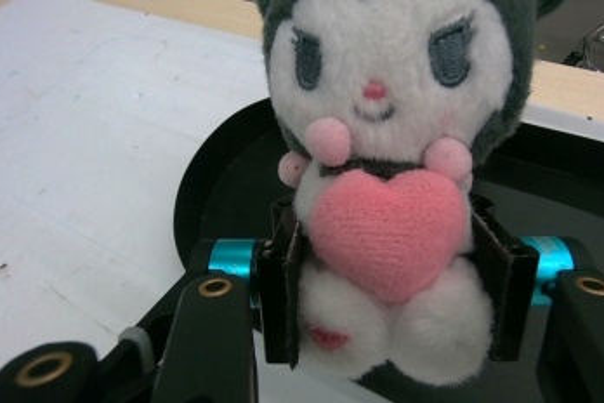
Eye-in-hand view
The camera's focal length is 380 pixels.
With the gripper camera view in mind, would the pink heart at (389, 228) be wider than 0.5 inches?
yes
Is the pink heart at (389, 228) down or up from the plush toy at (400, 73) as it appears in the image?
down
